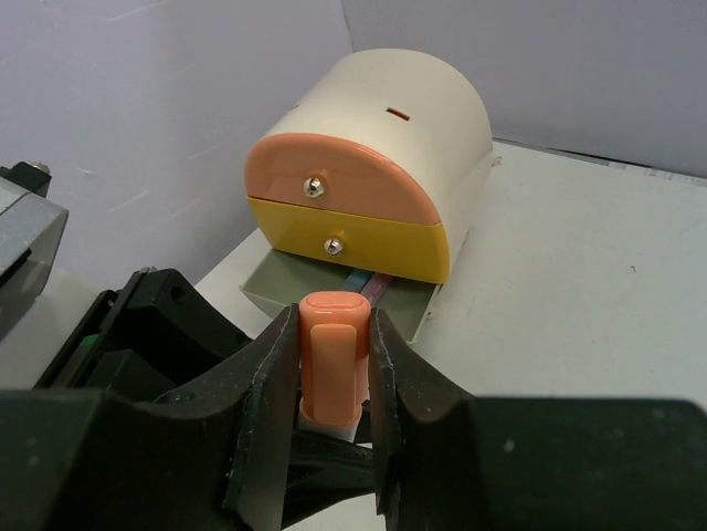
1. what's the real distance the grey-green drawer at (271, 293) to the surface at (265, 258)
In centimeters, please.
Straight line: 4.2 centimeters.
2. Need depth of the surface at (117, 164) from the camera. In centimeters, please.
It's about 54.5 centimeters away.
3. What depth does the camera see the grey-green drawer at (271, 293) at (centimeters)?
About 51.0 centimeters.
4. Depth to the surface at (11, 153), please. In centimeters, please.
About 45.9 centimeters.
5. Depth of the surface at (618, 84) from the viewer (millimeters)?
Looks like 565 millimeters.
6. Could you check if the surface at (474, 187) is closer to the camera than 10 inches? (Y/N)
N
